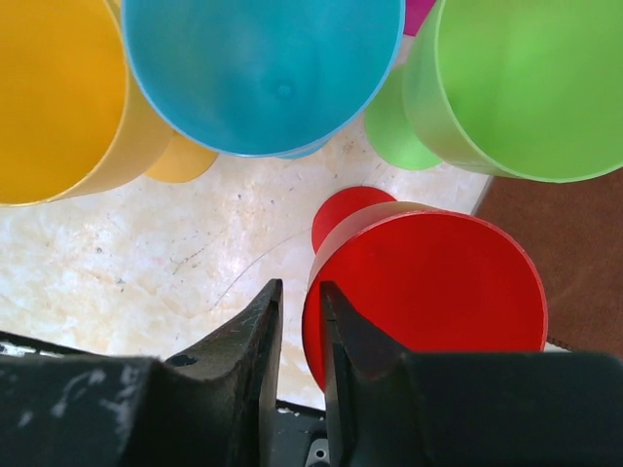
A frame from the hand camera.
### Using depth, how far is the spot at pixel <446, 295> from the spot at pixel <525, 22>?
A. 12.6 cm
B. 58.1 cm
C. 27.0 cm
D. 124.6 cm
A

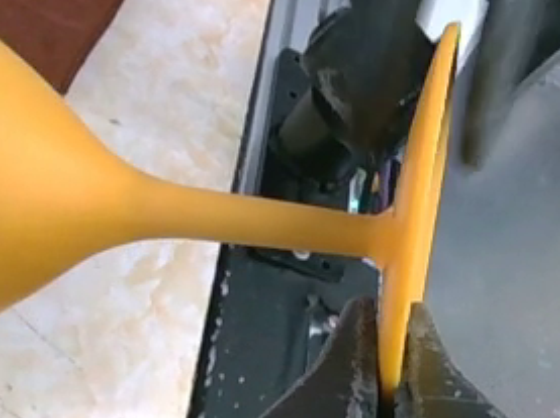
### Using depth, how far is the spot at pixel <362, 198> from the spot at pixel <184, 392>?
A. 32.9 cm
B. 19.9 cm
B

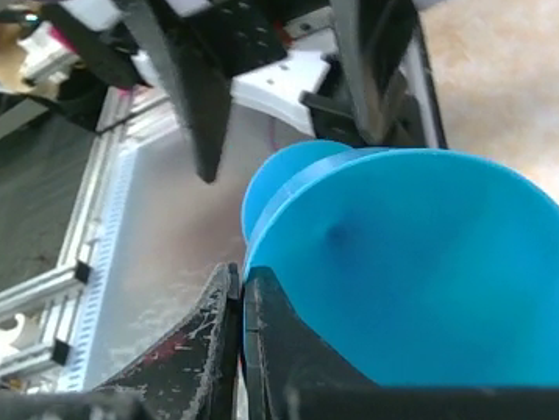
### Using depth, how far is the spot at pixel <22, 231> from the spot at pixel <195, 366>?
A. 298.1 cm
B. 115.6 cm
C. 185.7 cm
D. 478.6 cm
A

